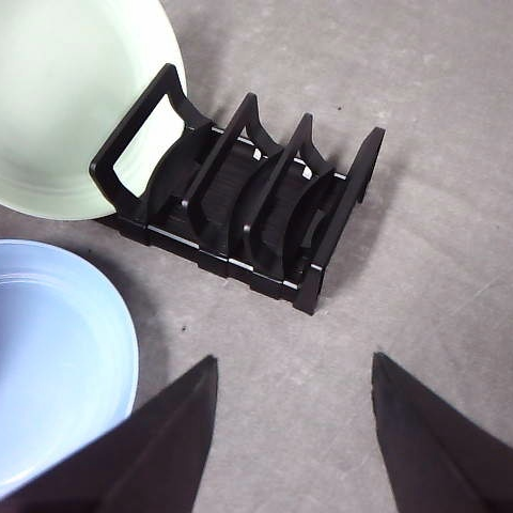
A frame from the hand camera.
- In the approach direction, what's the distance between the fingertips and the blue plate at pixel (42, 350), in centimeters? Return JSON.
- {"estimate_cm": 18.2}
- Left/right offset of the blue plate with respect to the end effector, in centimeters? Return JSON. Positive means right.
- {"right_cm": -17.3}
